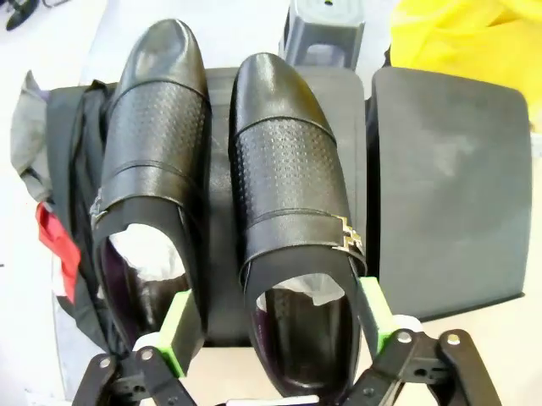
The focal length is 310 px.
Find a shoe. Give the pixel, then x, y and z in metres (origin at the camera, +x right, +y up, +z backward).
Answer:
[288, 186], at (0.010, 0.014, -0.192)

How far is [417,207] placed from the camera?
0.884ft

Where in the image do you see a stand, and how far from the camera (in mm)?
[450, 169], 267 mm

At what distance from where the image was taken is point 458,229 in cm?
27.4

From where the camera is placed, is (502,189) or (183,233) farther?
(502,189)

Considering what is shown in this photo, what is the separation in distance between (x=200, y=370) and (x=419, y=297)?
261mm

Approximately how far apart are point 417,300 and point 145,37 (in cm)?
35.3

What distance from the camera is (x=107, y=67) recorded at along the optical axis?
55.19 inches

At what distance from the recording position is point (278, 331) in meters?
0.208

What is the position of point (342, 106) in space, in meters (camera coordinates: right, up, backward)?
(0.062, 0.088, -0.254)

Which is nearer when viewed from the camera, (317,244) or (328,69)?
(317,244)

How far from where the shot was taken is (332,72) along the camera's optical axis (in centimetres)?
25.1

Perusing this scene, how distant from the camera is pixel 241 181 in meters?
0.207

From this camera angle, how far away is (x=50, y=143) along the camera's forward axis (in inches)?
21.18

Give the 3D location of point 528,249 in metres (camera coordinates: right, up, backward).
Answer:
(0.314, -0.051, -0.280)

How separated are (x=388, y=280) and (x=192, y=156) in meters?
0.209

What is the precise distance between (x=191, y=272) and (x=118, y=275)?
0.239 feet

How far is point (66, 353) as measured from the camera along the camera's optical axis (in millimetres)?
1133

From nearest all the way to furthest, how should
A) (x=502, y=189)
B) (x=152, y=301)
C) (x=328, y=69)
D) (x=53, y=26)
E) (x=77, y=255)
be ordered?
(x=152, y=301), (x=328, y=69), (x=502, y=189), (x=77, y=255), (x=53, y=26)
